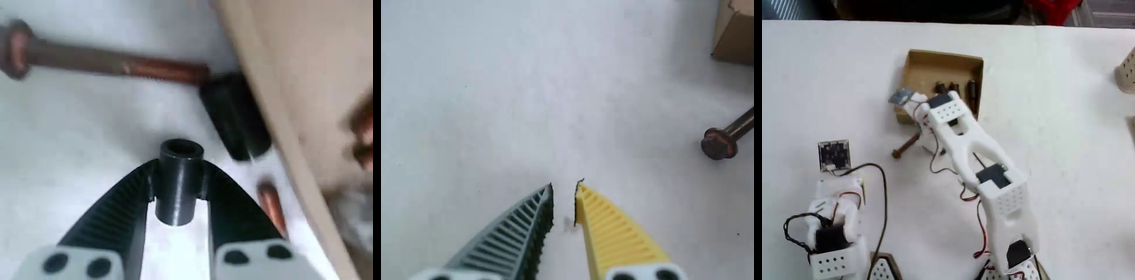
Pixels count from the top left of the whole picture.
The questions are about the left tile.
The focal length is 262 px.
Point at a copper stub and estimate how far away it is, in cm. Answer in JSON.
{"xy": [271, 204], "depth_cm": 14.4}
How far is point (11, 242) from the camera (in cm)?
15.2
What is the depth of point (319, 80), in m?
0.12
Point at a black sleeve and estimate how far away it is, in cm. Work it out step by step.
Pixel: (176, 204)
Edges: (178, 139), (178, 226)
Span in the image = 226 − 139 = 87 px
True span ≈ 4.1 cm
Distance from the camera = focal length × true span ÷ span in the image = 262 × 4.1 ÷ 87 = 12.3 cm
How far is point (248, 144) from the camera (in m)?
0.12
